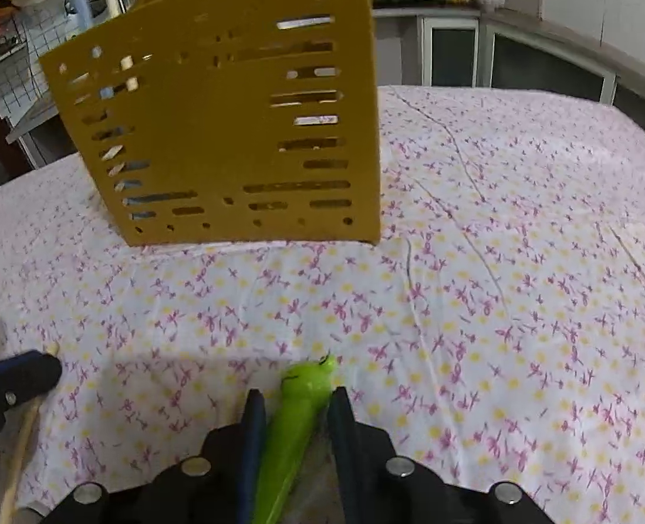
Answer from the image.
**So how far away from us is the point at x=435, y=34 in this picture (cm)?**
Approx. 101.3 cm

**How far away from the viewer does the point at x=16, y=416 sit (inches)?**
Approx. 4.7 in

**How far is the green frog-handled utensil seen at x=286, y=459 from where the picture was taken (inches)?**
Approx. 4.0 in

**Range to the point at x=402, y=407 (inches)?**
Approx. 4.7 in

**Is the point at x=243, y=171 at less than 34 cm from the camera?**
Yes

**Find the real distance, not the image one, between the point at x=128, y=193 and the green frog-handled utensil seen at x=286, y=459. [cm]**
Approx. 15.4 cm

